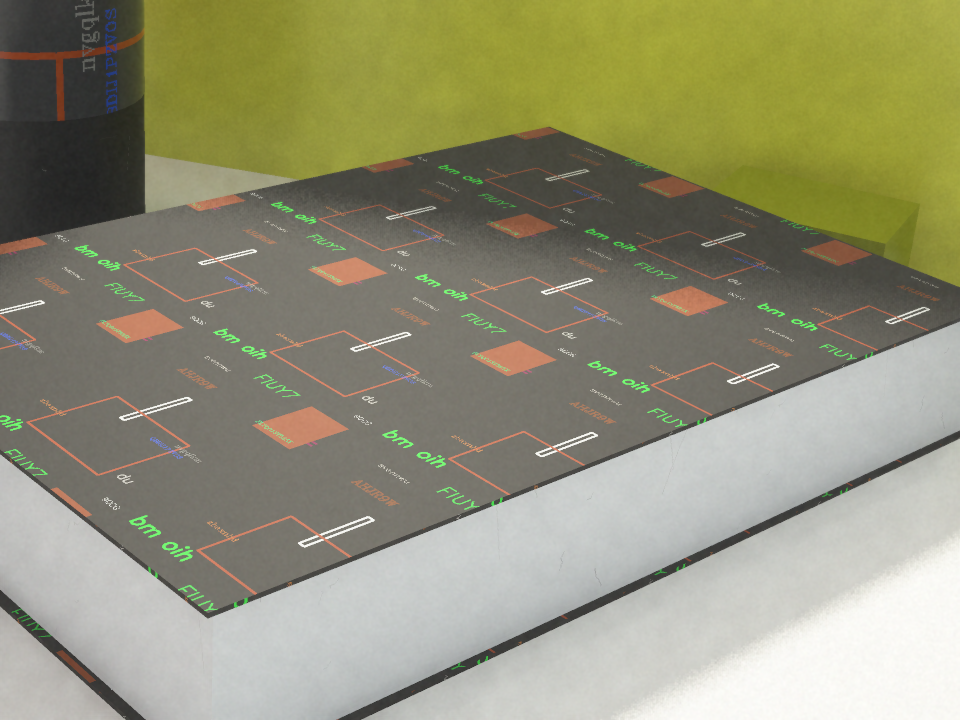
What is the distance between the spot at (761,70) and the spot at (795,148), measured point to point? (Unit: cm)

2.4 cm

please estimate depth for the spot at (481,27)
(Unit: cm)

50.9 cm

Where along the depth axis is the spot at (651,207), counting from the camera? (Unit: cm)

44.5 cm

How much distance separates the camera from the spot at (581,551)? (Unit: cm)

33.0 cm

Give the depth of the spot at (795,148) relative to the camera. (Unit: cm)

49.9 cm

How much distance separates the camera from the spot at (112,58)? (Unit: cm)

45.6 cm

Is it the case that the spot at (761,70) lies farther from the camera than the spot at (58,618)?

Yes

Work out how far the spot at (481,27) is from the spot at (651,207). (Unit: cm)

9.7 cm

